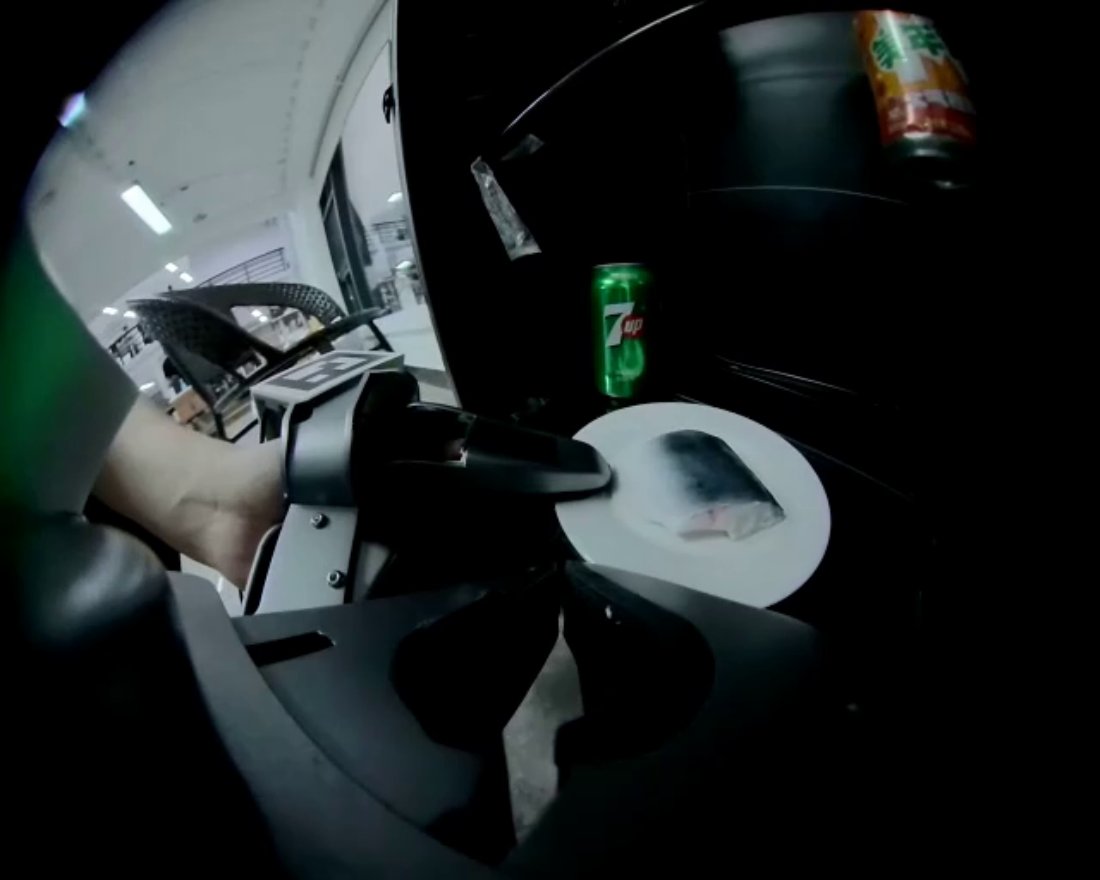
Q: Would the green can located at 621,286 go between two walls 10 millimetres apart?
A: No.
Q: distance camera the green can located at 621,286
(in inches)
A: 6.4
